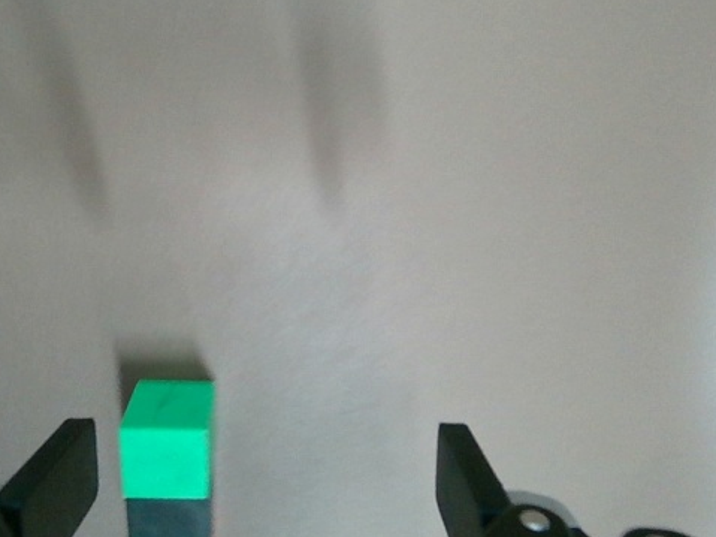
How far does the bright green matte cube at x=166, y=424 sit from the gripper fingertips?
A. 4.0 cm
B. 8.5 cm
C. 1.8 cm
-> B
